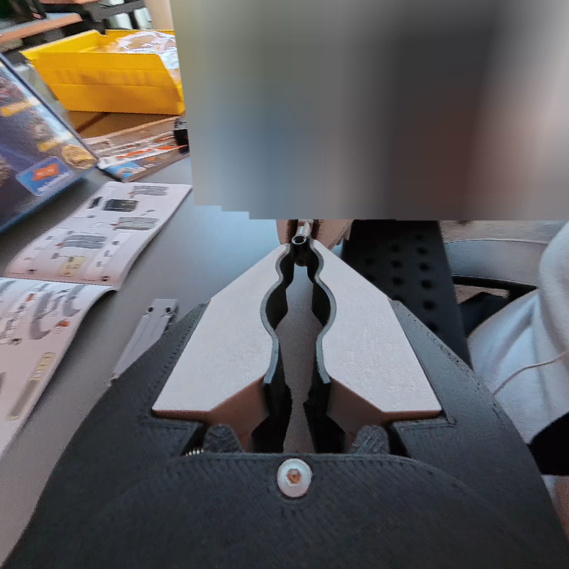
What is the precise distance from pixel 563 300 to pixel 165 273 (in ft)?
1.06

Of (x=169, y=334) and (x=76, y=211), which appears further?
(x=76, y=211)

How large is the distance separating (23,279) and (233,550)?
364mm

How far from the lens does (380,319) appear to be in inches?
3.43

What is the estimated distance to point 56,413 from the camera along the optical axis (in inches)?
8.81

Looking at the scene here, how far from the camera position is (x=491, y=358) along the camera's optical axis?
0.736 ft

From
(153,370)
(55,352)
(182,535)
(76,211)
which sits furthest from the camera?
(76,211)

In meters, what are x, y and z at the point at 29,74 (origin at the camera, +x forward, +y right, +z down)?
(0.667, -0.556, -0.463)

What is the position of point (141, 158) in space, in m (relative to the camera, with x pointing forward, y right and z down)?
(0.463, -0.218, -0.196)

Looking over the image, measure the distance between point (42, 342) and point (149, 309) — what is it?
0.259 feet

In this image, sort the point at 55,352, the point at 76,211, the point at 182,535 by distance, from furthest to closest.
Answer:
the point at 76,211 > the point at 55,352 > the point at 182,535

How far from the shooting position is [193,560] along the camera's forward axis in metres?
0.04

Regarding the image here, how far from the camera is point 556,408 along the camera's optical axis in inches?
6.58

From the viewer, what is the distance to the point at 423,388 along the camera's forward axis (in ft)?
0.22

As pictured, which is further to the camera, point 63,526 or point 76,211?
point 76,211

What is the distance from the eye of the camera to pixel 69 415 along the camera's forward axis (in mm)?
222

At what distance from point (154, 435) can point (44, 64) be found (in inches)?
30.97

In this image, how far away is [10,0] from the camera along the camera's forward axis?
1.70m

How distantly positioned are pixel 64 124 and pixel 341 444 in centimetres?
47.5

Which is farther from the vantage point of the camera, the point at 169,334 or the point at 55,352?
the point at 55,352

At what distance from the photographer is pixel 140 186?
41.3cm

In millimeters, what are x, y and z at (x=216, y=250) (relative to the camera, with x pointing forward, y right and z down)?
(321, -71, -37)

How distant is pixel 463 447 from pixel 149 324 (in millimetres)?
249
